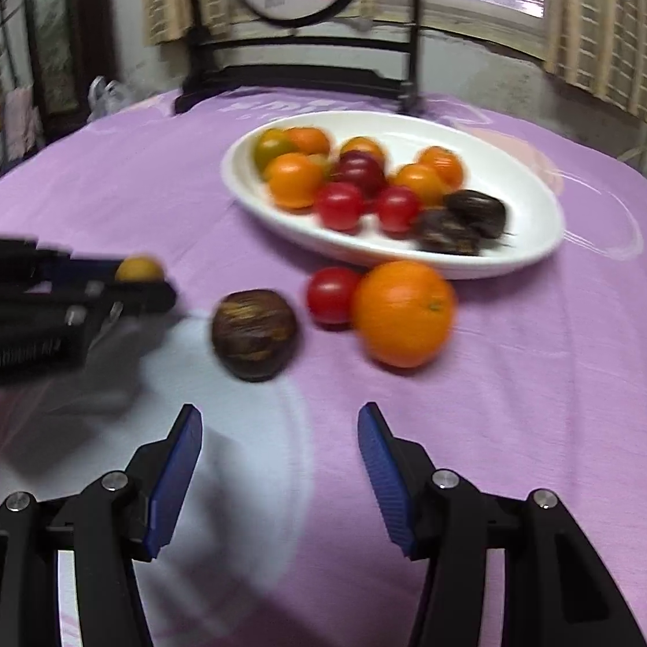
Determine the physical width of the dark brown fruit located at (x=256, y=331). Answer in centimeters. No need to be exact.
4
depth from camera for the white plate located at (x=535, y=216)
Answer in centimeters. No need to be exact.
21
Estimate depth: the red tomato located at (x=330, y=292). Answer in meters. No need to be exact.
0.16
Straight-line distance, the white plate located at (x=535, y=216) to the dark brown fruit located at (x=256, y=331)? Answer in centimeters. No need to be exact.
23
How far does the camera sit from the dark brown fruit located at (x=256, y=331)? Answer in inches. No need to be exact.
6
